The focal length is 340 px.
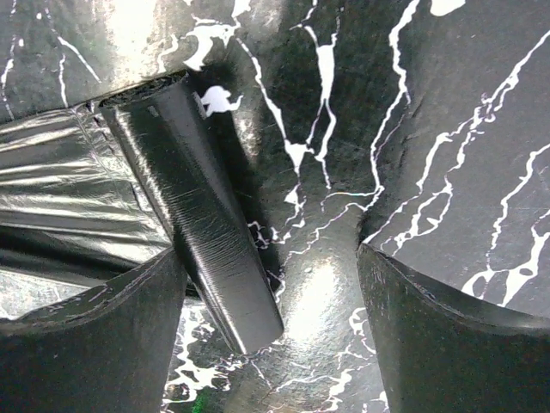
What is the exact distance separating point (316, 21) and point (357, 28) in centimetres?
1.2

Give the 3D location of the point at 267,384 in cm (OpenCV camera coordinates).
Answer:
(-0.7, 12.0, 23.1)

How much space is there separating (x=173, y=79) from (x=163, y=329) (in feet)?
0.274

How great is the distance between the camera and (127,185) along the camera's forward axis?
0.141 metres

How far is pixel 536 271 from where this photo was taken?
14.8 cm

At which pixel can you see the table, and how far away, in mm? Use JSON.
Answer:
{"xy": [271, 259], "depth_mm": 161}

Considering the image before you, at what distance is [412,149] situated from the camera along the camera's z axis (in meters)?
0.122

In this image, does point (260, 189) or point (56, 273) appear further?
point (56, 273)

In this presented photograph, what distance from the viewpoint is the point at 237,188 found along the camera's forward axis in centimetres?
13.9

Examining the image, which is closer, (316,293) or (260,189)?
(260,189)

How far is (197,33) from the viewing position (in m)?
0.107

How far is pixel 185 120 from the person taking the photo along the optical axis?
10.7 centimetres

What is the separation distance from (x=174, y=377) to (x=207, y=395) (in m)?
0.031

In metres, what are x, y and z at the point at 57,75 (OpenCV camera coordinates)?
(-0.079, -0.048, 0.119)

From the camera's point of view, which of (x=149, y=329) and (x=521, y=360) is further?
(x=149, y=329)

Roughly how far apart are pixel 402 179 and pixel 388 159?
1.1 cm

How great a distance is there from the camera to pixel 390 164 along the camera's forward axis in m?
0.126

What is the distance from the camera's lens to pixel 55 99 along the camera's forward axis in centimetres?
12.5
